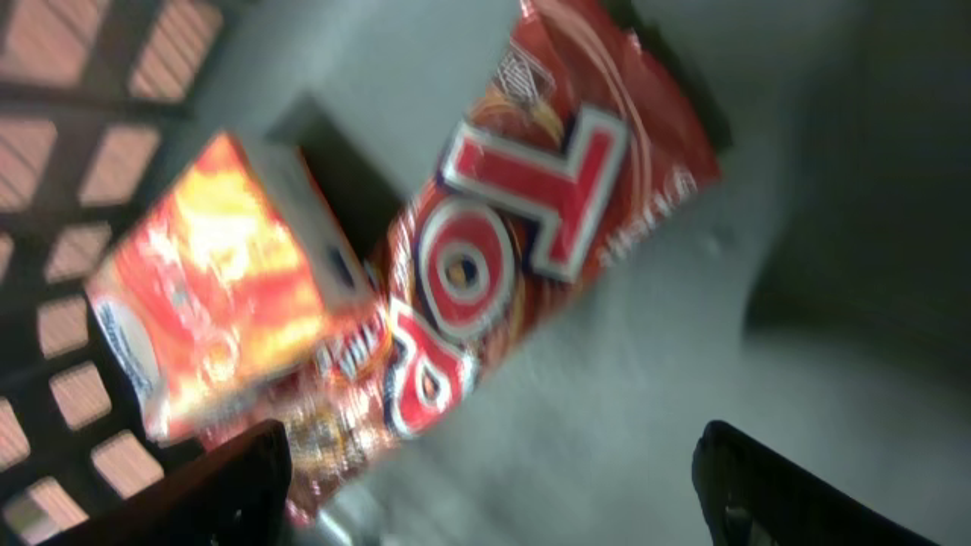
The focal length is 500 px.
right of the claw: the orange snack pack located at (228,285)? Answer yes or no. No.
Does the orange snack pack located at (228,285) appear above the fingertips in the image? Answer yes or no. Yes.
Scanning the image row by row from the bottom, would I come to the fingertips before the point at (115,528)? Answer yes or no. No.
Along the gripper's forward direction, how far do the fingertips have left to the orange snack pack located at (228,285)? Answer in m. I'd say 0.032 meters.
